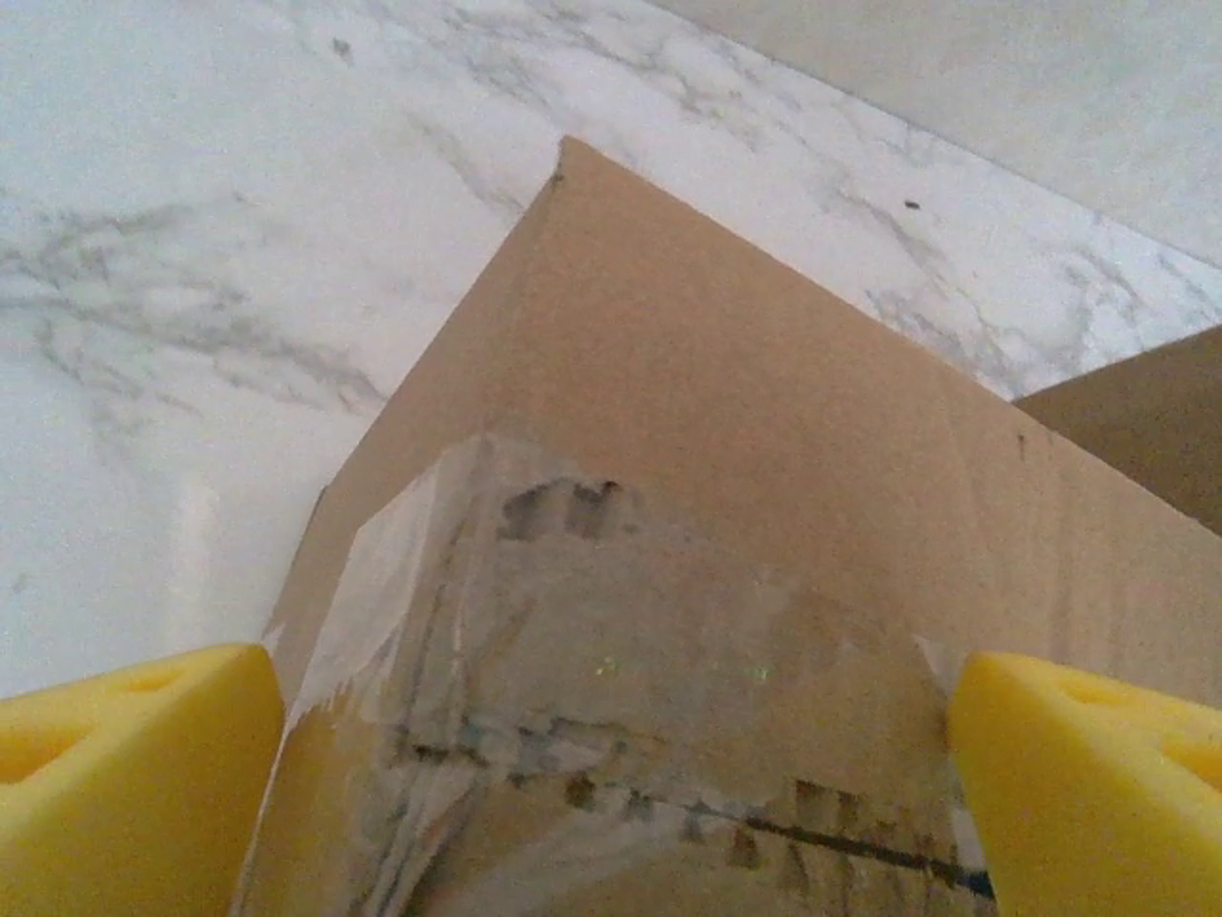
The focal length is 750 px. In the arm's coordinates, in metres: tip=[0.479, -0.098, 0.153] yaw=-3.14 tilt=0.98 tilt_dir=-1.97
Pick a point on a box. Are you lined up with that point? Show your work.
Box: pixel (642, 587)
Spot straight below the gripper: (615, 688)
Error right in the picture: about -0.010 m, after correcting for the viewing angle (in raw pixels, the point is right of the landing spot)
Error up in the picture: about 0.008 m
Picture right, in the arm's axes = (cos(yaw), sin(yaw)) = (cos(-3.14), sin(-3.14)) = (-1.000, -0.002)
Picture up, in the arm's axes = (-sin(yaw), cos(yaw)) = (0.002, -1.000)
Move = error right * picture right + error up * picture up = -0.010 * (-1.000, -0.002) + 0.008 * (0.002, -1.000) = (0.010, -0.008) m
Target = tip + move = (0.479, -0.098) + (0.010, -0.008) = (0.489, -0.106) m
Length of the move = sqrt(0.010^2 + (-0.008)^2) = 0.013 m
Lined up (within 0.02 m)? 0.013 < 0.02, so yes
